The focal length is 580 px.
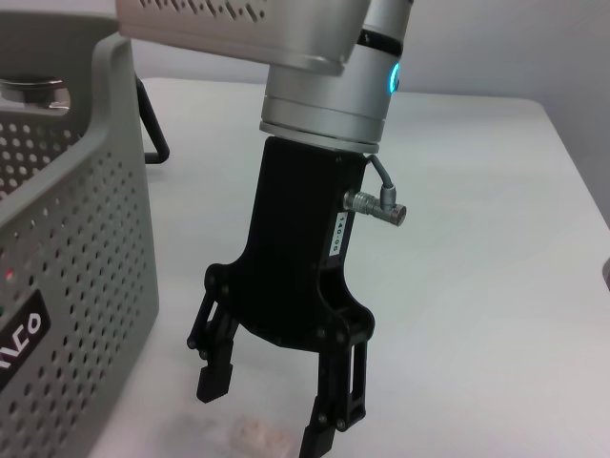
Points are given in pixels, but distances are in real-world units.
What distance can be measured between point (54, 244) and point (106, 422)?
0.119m

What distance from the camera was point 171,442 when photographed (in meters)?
0.309

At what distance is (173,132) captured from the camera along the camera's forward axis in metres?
0.687

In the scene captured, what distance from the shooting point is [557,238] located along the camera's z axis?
1.614 feet

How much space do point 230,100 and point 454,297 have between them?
0.479 m

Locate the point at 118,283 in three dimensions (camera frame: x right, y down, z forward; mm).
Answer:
(-97, 27, 314)

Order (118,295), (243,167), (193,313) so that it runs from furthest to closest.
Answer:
(243,167), (193,313), (118,295)

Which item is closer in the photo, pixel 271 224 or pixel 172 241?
pixel 271 224

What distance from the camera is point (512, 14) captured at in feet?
2.516

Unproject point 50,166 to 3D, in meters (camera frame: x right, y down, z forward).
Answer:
(-0.101, -0.027, 0.238)

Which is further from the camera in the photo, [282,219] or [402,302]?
[402,302]

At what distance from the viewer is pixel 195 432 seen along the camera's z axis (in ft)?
1.034

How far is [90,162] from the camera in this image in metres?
0.271

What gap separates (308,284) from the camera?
23.9 centimetres

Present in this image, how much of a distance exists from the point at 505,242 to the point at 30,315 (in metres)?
0.374

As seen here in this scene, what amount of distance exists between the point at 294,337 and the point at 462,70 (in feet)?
2.182

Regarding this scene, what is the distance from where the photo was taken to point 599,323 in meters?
0.397

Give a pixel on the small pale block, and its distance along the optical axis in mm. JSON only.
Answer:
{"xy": [259, 437], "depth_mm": 303}
